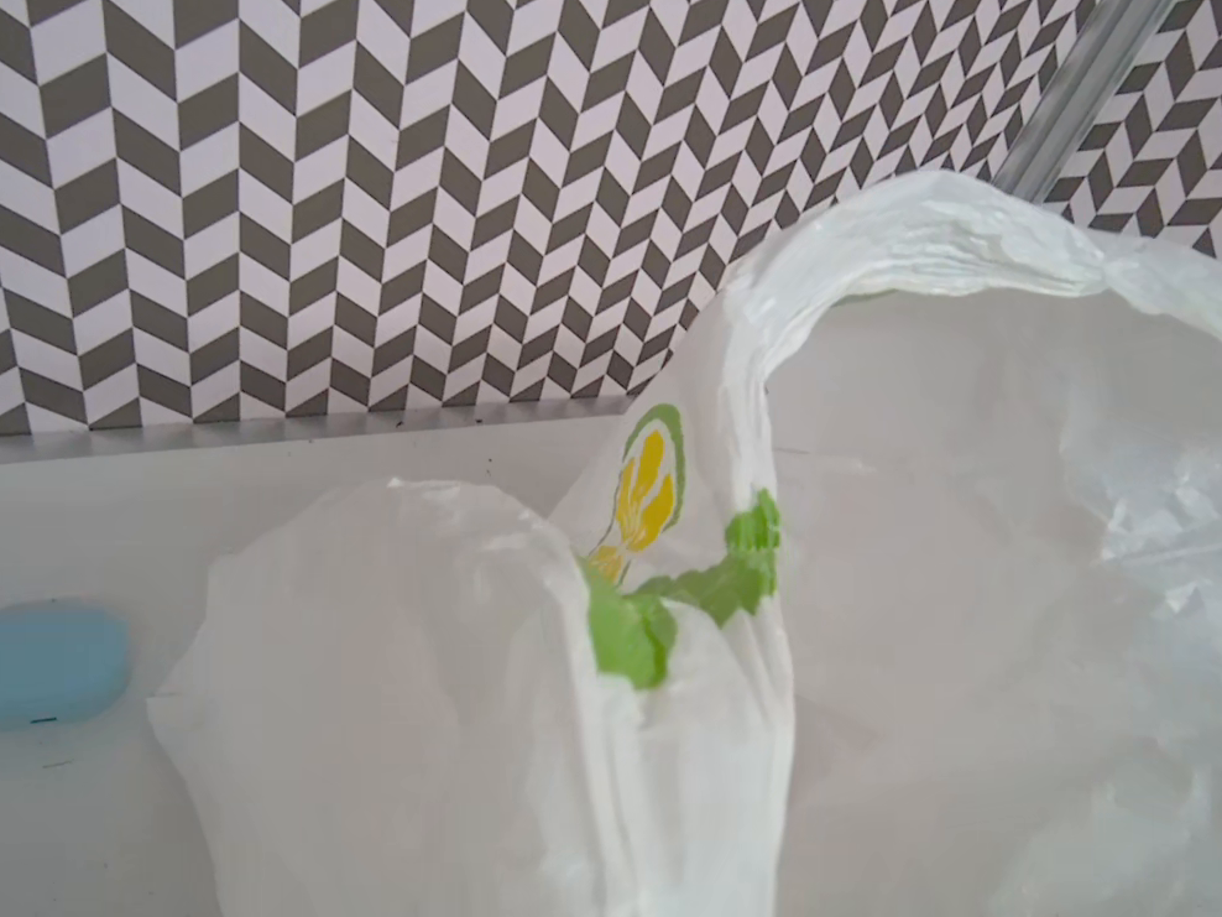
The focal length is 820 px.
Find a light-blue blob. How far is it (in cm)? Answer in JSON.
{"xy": [32, 662], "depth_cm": 32.2}
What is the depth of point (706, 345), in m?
0.141
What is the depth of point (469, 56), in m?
0.398
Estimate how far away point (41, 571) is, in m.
0.366
